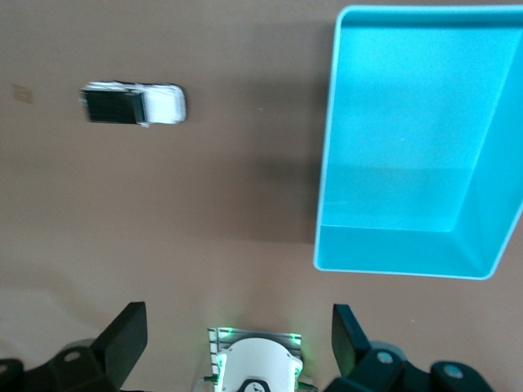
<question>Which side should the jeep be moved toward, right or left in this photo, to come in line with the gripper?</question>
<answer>Right</answer>
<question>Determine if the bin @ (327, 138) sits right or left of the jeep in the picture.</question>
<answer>Right</answer>
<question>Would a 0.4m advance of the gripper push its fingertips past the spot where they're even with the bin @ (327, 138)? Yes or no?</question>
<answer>Yes</answer>
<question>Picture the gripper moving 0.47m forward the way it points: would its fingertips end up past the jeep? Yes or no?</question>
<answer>Yes</answer>
